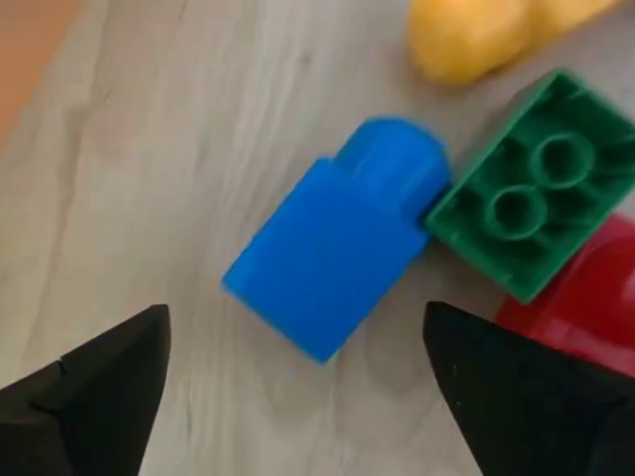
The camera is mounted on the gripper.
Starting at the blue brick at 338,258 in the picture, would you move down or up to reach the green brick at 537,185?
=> up
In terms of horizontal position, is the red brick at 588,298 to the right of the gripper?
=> Yes.
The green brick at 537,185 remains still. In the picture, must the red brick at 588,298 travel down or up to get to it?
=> up
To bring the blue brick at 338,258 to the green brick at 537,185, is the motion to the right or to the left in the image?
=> right
